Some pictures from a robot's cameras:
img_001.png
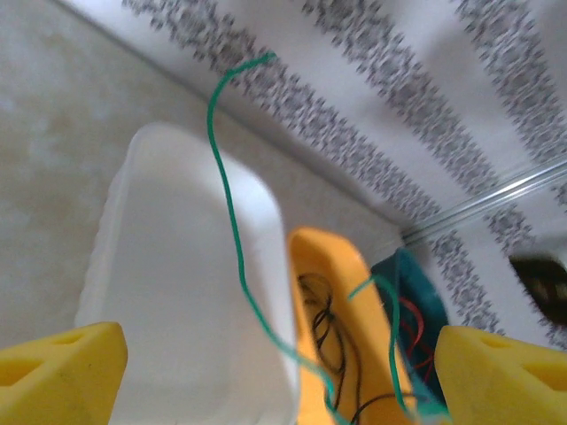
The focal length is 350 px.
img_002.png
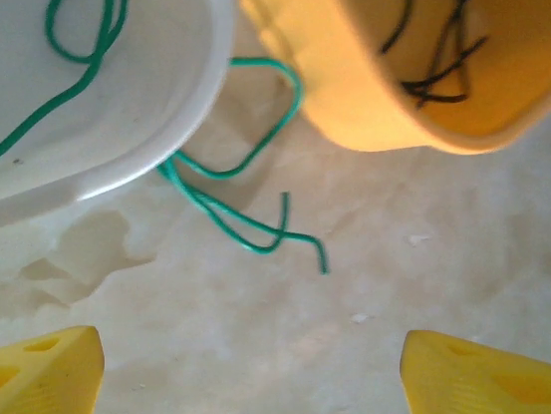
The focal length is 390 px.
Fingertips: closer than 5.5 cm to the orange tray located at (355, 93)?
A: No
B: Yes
A: No
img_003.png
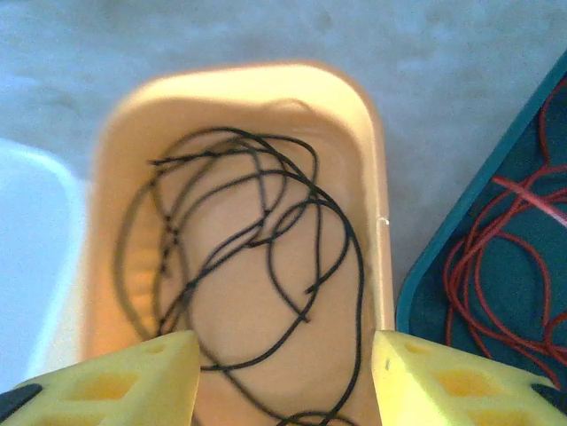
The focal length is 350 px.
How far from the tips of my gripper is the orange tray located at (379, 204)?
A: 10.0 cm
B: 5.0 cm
A: 10.0 cm
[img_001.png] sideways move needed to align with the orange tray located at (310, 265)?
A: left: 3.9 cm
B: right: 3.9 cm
B: right: 3.9 cm
